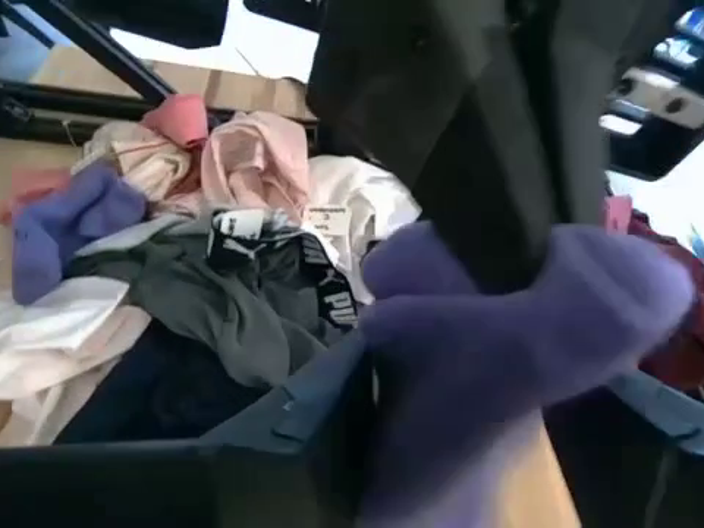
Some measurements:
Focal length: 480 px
the white garment @ (349,184) left-right relation to gripper: left
the purple cloth @ (85,211) lateral side vs the fingertips: left
distance from fingertips to the purple garment @ (484,357): 3.5 cm
fingers to the white garment @ (349,184) forward along the approach axis: 43.6 cm
